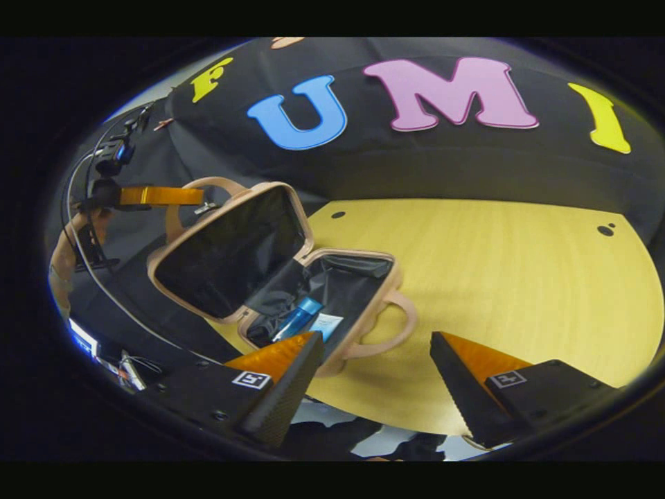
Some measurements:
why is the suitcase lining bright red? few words It isn't red, it's black.
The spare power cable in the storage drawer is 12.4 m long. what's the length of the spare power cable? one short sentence The spare power cable is 12.4 m long.
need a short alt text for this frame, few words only Gripper facing an open suitcase on a table
I want to know how far the spot at (325,324) is from the camera. Report lengths in centimetres. 38.9 centimetres
Next: the yellow wooden table at (501,277) or the spot at (297,318), which is closer to the camera? the yellow wooden table
The spot at pixel (501,307) vs the pale pink hard-shell suitcase at (314,277): is the first one farther from the camera? nope
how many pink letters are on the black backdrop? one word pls One
How far from the spot at (297,318) is the spot at (325,324)? Report lengths in centimetres. 6.0 centimetres
